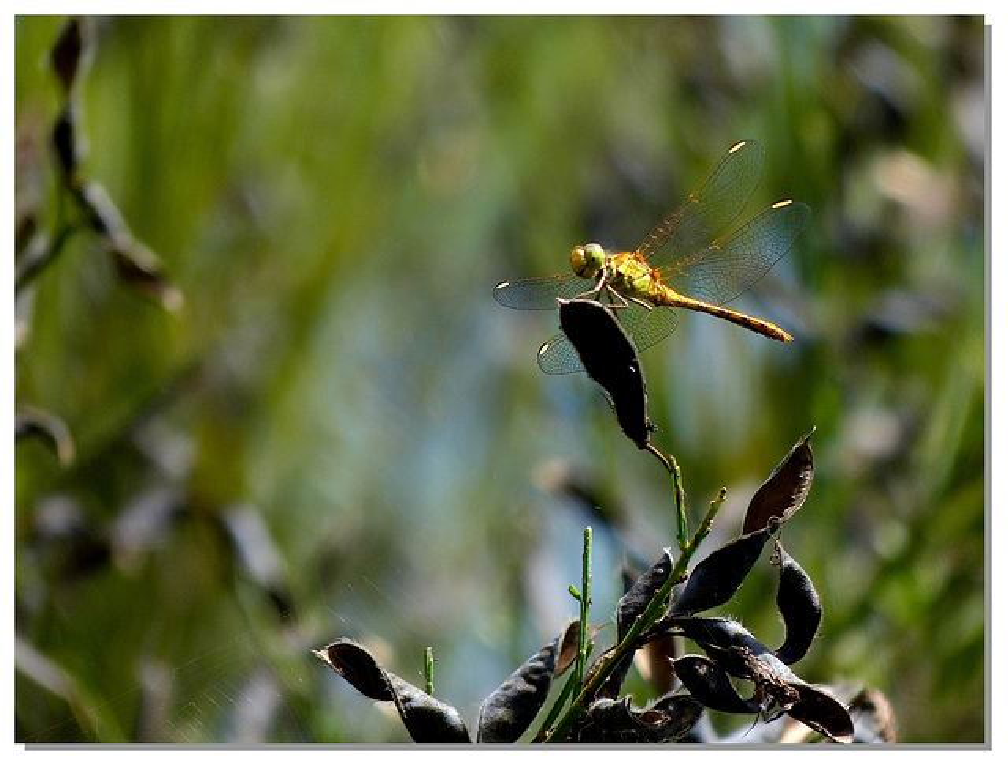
Operator: In this picture, how far from the camera is the dark seed pod seen at (640, 720) (cm)?
Robot: 29.0 cm.
Operator: What's the range from the camera to the plant stem seen at (644, 616) (cm)?
Robot: 29.6 cm.
Operator: So how far away from us is the curled dry pod seen at (399, 692) in this picture (cm)?
Robot: 29.4 cm.
Operator: Could you check if pixel (807, 608) is closer to the camera than 55 cm? Reply YES or NO.
Robot: YES.
Operator: Depth estimate for pixel (804, 632), please. Report lengths in cm.
Robot: 29.2 cm.
Operator: Find the distance between pixel (600, 367) and the camera. Report lengths in cm.
Robot: 29.7 cm.
Operator: Could you estimate how far pixel (665, 572) is from the camera (cm)?
Robot: 29.6 cm.
